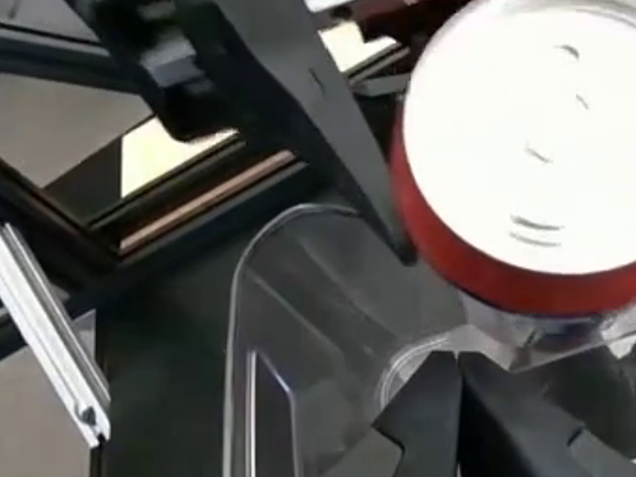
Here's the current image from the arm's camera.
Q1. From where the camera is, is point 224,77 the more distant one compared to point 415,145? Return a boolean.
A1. True

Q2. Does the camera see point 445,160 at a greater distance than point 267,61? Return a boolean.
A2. False

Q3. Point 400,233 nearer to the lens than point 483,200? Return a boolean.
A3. False

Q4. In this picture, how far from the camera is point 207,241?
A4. Roughly 42.8 cm.

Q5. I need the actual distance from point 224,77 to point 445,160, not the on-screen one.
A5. Roughly 7.5 cm.

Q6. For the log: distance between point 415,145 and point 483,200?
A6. Roughly 1.6 cm.

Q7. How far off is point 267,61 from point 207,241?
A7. Roughly 29.9 cm.

